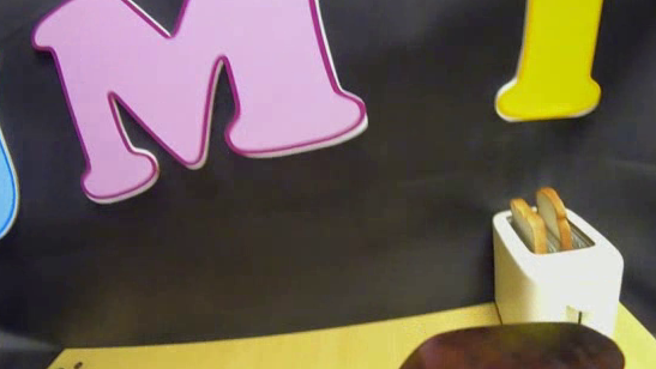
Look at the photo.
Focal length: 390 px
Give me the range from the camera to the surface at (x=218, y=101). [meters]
0.400 metres
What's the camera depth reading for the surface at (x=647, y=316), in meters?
0.448 metres
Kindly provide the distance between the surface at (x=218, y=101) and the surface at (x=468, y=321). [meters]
0.478 metres
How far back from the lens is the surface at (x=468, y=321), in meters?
0.508 metres
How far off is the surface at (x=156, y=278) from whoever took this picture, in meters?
0.533 metres
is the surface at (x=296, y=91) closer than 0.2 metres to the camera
no
